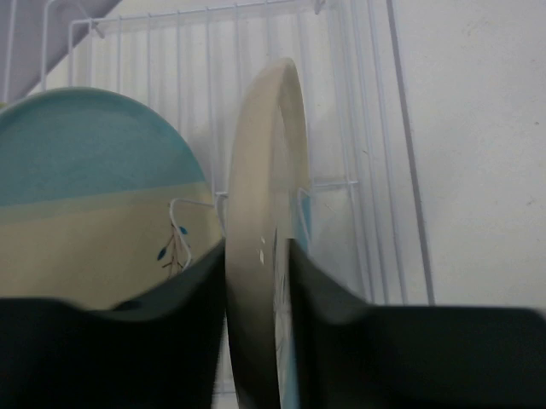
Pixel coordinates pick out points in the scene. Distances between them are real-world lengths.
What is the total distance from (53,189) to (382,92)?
28.9 cm

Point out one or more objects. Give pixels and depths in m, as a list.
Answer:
- dish rack (341, 94): 0.328 m
- held plate (266, 153): 0.112 m

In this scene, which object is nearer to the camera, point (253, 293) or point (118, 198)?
point (253, 293)

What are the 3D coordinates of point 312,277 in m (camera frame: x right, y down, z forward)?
(0.012, 0.021, 0.099)

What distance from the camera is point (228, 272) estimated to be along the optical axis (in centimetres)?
10.6

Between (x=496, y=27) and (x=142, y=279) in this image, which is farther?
(x=496, y=27)

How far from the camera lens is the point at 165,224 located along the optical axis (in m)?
0.241

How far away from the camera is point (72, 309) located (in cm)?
3.6

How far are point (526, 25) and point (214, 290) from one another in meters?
0.404

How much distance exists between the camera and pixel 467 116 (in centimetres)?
31.6

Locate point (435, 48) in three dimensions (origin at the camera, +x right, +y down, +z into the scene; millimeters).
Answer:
(163, -158, 328)

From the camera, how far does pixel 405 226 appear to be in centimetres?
30.6

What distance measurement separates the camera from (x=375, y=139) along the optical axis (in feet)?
1.047

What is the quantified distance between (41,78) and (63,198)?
0.258m

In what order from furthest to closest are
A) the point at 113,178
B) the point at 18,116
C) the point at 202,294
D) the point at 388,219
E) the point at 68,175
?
1. the point at 388,219
2. the point at 113,178
3. the point at 68,175
4. the point at 18,116
5. the point at 202,294

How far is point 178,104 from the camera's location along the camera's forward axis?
1.101 feet

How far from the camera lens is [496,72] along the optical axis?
32.0 cm

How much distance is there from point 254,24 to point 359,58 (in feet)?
0.374
